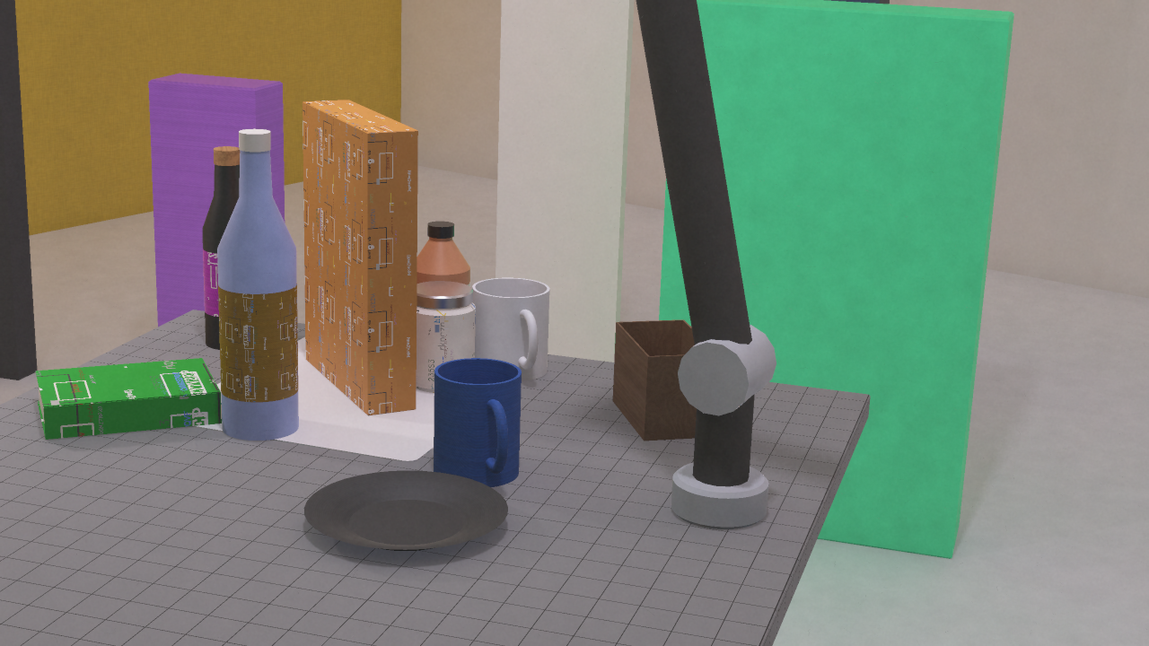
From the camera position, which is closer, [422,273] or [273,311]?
[273,311]

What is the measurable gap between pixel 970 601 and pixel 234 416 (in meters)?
1.520

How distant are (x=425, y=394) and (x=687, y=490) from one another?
41.9cm

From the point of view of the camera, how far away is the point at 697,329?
1433mm

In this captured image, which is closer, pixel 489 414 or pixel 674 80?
pixel 674 80

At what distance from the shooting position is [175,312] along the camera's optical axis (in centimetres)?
321.8

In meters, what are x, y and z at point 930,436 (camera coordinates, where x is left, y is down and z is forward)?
(-0.612, 0.195, 2.826)

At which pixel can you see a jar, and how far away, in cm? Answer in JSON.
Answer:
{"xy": [442, 327], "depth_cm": 175.4}

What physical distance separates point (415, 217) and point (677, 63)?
1.294ft

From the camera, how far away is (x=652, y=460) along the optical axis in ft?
5.285

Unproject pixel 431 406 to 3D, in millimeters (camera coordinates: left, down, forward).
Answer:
(151, 89, 1737)

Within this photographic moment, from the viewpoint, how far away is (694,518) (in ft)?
4.775

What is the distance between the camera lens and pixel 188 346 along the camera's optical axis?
1914 mm

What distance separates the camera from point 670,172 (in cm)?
140.9

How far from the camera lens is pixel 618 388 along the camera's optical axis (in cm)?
175.1

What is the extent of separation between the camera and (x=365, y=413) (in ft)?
5.601

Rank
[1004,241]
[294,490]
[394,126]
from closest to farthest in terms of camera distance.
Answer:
[294,490], [394,126], [1004,241]

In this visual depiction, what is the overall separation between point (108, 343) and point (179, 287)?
0.796 metres

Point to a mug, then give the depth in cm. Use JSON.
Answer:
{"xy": [478, 420], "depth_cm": 150.8}
